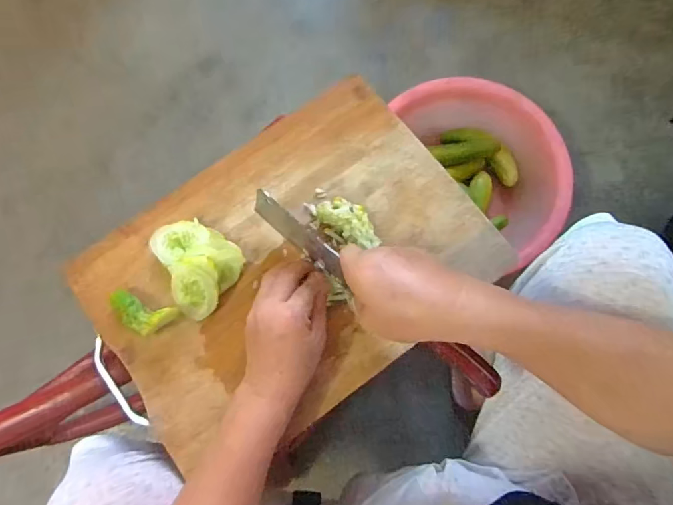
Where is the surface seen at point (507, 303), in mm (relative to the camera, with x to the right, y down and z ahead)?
(123, 37, 319)

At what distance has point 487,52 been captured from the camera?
1006 mm

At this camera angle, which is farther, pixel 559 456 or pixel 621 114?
pixel 621 114

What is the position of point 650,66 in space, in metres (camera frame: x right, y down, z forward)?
(0.604, -0.358, 0.850)

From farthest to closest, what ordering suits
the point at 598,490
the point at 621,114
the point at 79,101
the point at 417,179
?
the point at 79,101 > the point at 621,114 > the point at 417,179 > the point at 598,490

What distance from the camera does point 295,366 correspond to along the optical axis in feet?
1.27

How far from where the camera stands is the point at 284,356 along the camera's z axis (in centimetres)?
38.1

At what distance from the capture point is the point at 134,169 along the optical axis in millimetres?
946

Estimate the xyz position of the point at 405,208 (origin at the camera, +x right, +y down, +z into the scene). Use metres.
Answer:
(0.074, -0.047, 0.477)

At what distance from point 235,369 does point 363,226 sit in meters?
0.19

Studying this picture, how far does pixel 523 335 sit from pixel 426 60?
0.74m

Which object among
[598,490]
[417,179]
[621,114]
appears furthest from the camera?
[621,114]

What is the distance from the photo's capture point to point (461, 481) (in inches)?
16.50

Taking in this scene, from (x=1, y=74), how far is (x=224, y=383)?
3.270ft

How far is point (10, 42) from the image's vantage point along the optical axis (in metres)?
1.03

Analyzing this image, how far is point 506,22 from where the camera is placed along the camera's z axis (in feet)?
3.20

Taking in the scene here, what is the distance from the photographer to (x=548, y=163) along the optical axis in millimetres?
773

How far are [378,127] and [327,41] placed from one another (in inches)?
21.26

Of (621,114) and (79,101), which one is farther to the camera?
(79,101)

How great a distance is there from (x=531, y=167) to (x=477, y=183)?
0.320 ft

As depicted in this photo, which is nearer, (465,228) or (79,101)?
(465,228)

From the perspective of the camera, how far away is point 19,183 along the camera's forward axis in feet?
3.02

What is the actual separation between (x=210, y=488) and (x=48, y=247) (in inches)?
30.25
